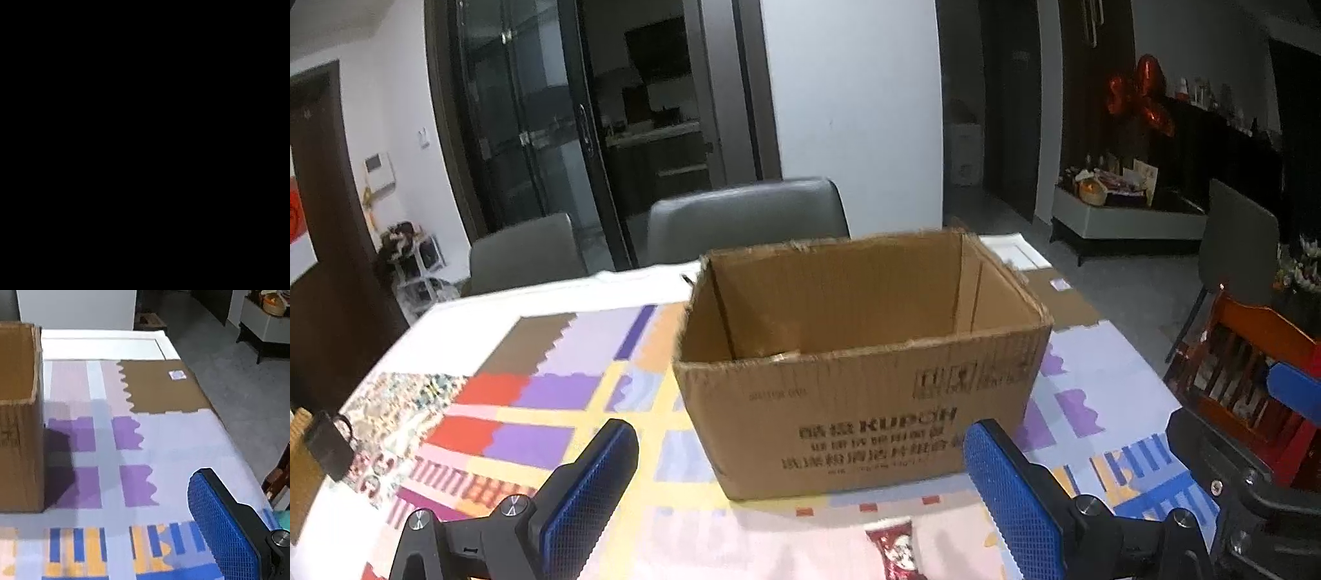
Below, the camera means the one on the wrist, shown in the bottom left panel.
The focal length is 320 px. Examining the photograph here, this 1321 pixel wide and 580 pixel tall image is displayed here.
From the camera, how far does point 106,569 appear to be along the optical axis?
0.29 meters

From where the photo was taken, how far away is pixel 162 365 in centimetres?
59.6

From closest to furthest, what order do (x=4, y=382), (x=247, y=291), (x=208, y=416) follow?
(x=4, y=382)
(x=208, y=416)
(x=247, y=291)

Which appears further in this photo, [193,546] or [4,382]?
[4,382]

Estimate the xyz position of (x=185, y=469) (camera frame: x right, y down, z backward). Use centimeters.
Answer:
(5.2, 4.3, -40.4)

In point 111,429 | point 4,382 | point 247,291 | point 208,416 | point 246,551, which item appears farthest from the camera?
point 247,291

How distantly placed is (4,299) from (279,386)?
1948 millimetres

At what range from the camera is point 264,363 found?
7.629 ft

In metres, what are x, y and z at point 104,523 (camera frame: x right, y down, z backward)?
(-0.040, 0.094, -0.329)

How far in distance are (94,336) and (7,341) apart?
354mm

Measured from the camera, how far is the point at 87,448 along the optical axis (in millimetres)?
409

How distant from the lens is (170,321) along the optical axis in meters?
2.70

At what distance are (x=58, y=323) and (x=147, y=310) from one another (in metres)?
1.58

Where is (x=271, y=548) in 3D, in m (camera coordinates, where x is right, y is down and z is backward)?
(0.036, 0.032, -0.081)

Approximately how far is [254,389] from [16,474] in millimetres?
1964

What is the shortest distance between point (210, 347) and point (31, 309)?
150.6 centimetres

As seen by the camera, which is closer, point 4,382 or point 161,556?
point 161,556

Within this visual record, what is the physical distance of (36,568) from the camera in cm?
27.6

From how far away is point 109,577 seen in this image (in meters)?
0.28

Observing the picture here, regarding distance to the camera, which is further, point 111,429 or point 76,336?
point 76,336

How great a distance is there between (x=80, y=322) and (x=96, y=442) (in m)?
1.16

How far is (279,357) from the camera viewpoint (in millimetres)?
2413

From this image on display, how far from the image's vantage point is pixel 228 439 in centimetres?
46.0
